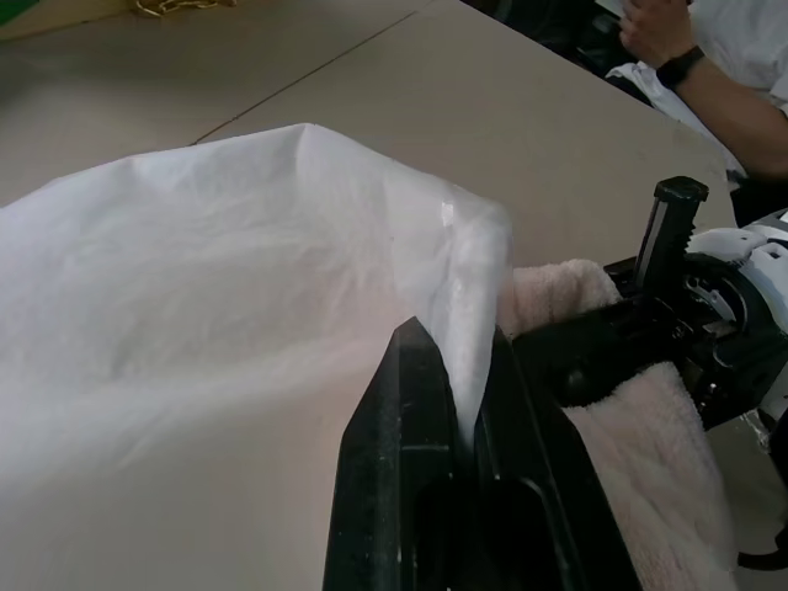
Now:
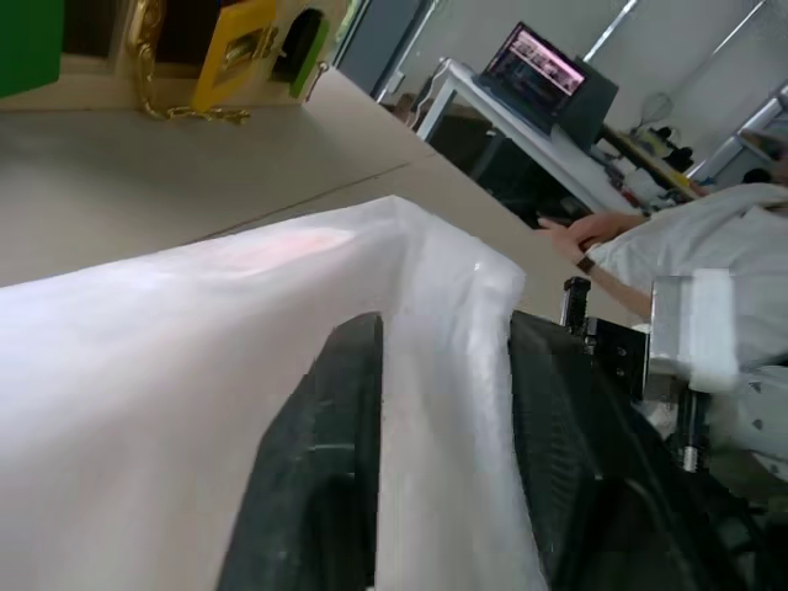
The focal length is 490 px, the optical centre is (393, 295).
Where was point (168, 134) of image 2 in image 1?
[166, 32]
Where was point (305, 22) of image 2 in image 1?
out of view
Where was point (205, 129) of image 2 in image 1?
[200, 19]
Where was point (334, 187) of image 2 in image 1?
[341, 52]
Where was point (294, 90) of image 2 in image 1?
out of view
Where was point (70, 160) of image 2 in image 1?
[86, 76]
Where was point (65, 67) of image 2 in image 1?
out of view
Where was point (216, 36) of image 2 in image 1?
out of view
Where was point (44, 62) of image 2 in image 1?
out of view
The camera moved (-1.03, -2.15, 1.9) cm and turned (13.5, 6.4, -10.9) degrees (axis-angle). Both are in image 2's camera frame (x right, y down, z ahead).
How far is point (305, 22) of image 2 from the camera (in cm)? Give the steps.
Match in image 1: out of view, so can't triangulate
Estimated depth ~ 42.4 cm
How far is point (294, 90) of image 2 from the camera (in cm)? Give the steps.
Match in image 1: out of view, so can't triangulate
Estimated depth ~ 45.0 cm
